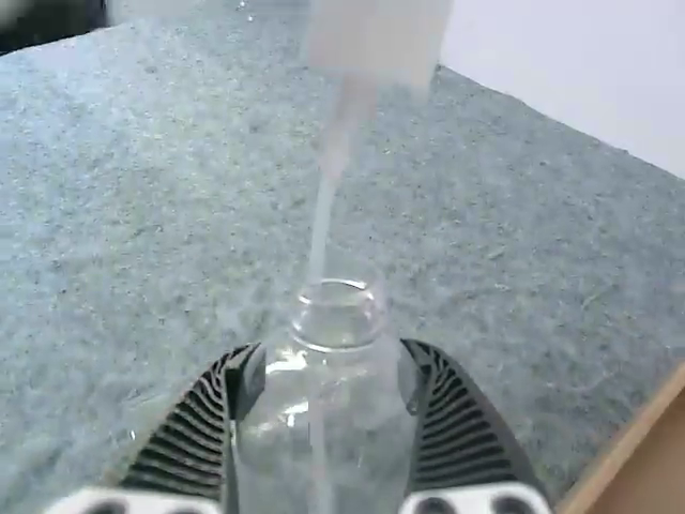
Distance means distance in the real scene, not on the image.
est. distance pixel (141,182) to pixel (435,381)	27.4 centimeters
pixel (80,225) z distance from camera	29.5 centimeters
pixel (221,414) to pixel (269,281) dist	18.1 centimeters
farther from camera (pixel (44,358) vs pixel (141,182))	Pixel (141,182)
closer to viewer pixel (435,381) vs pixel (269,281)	Pixel (435,381)
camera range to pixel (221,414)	9.5 centimeters
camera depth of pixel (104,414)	22.7 centimeters
